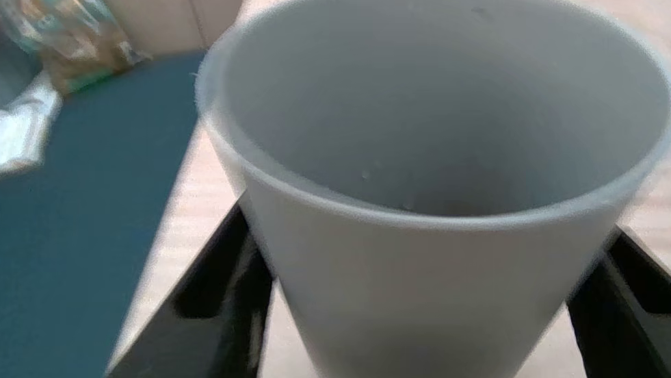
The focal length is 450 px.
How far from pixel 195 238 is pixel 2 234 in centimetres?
58.3

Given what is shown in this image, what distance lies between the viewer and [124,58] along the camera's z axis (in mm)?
970

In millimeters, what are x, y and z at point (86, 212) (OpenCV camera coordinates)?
(-339, 33, 633)

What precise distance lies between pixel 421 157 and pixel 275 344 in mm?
80

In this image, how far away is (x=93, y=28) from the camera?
3.069 ft

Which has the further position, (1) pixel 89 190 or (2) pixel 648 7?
(1) pixel 89 190

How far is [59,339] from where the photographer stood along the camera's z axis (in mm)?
482

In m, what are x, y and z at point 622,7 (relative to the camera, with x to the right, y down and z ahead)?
(0.217, -0.137, 0.322)

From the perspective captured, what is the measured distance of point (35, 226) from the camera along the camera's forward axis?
0.626m

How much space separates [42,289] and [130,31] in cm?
70.3

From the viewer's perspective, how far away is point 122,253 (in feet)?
1.862

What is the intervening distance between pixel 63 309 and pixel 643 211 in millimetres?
560

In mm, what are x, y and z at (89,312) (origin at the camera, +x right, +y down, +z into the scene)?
(-269, 136, 504)

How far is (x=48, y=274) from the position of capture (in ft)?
1.821

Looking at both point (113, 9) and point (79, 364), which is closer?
point (79, 364)

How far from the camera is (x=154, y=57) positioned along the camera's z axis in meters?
1.007

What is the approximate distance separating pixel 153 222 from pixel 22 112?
0.446 m

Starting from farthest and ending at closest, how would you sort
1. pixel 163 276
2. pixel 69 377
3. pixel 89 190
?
pixel 89 190
pixel 69 377
pixel 163 276

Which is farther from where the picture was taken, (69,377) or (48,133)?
(48,133)

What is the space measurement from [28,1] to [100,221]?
1.816ft

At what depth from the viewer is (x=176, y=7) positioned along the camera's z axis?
102.5cm

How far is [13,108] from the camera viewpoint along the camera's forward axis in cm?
87.6

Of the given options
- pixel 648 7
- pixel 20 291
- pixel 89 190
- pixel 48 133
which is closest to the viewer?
pixel 648 7
